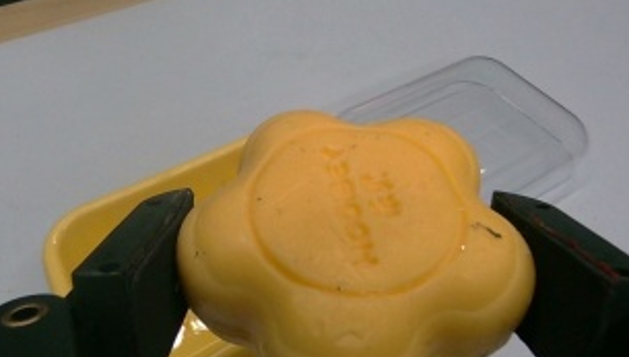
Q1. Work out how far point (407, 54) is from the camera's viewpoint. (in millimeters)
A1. 321 millimetres

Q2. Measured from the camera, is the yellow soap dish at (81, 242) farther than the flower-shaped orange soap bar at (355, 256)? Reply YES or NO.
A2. YES

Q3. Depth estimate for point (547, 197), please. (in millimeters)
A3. 247 millimetres

